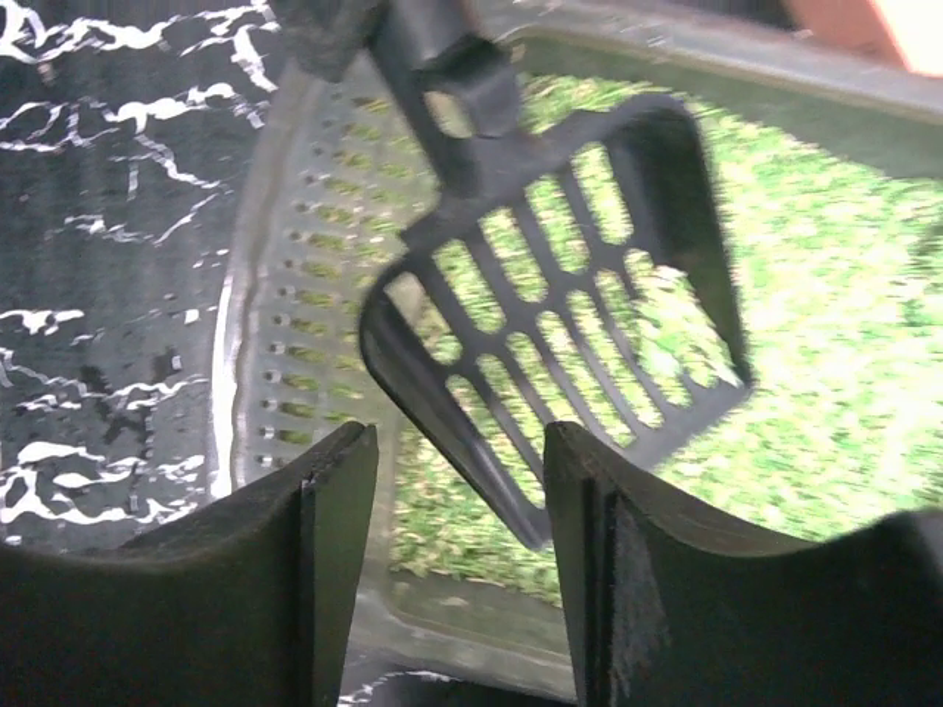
The separation between the fingertips and the litter near (840, 370) measures 21.9 cm.
In this image, the scoop near (560, 310) sits on the gripper's right.
The along-axis distance from the fingertips to the scoop near (560, 310) works out to 3.1 cm.
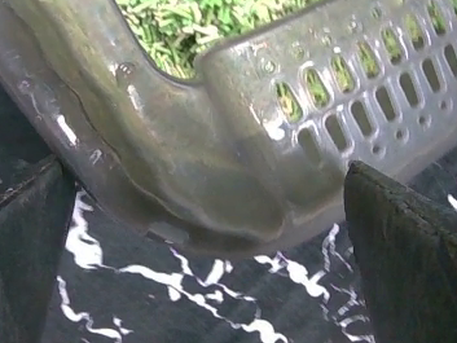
The separation between the fingertips and the litter box near (233, 161) measures 1.5 cm.
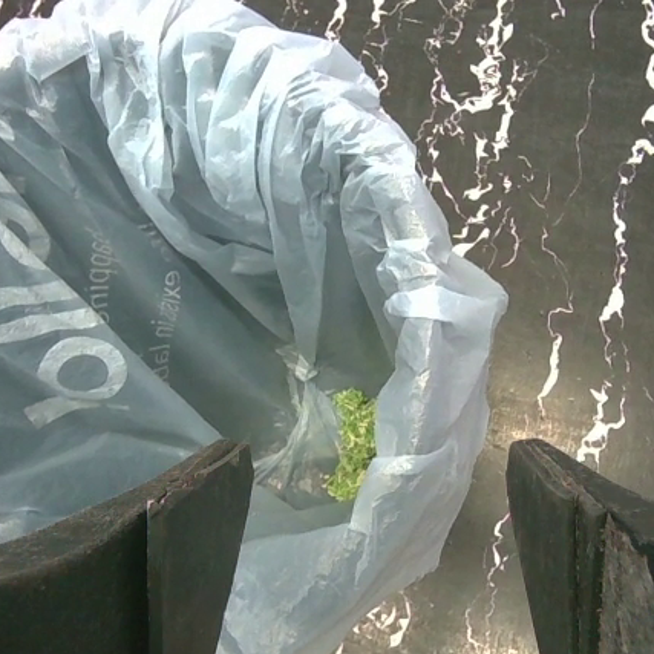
The separation between the fingertips and the little green litter near (351, 444) measures 28.3 cm.
